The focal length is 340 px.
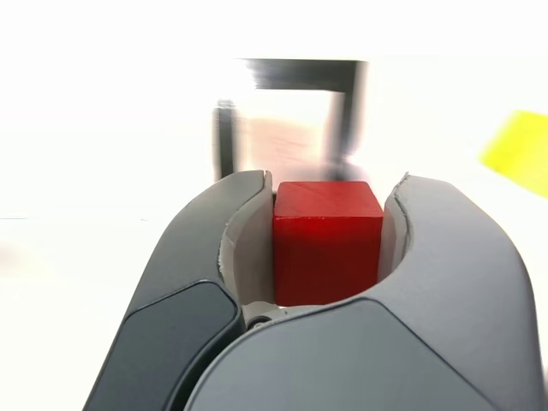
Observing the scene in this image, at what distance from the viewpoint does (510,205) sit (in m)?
0.248

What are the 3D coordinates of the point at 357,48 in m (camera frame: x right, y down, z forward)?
(0.052, -0.095, 0.199)

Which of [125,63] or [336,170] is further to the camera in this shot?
[336,170]

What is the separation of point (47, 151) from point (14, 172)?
3.1cm

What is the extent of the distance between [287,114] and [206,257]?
6.13 inches

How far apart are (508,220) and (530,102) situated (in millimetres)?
88

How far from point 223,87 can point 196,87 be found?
16 millimetres

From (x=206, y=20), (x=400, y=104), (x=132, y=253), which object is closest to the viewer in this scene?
(x=206, y=20)

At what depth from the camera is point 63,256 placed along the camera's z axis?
0.259m

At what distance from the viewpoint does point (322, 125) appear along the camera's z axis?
0.219 m

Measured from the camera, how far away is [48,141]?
22.0 centimetres

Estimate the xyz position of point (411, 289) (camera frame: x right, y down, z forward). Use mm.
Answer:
(27, 16, 63)

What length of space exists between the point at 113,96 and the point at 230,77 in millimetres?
75

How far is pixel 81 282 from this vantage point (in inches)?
10.60

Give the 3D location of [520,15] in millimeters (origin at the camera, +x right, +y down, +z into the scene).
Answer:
(145, -111, 194)

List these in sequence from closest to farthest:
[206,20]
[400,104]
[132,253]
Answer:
[206,20] → [400,104] → [132,253]

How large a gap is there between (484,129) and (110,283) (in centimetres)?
30.1

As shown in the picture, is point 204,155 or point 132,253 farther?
point 132,253

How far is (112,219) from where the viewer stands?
0.805ft

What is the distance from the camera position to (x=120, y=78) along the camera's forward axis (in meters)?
0.204

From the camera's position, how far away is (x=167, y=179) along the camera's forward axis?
0.765 ft

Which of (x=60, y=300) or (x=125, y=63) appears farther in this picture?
(x=60, y=300)

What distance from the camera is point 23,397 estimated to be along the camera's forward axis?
0.328 m
